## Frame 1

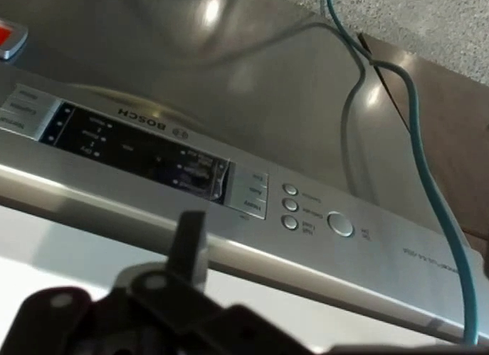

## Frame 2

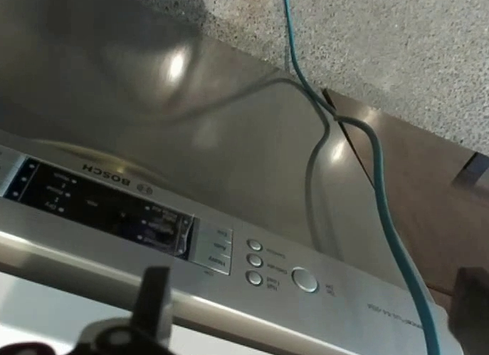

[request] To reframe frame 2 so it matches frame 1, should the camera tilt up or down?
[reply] down
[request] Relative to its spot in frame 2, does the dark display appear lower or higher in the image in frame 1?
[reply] higher
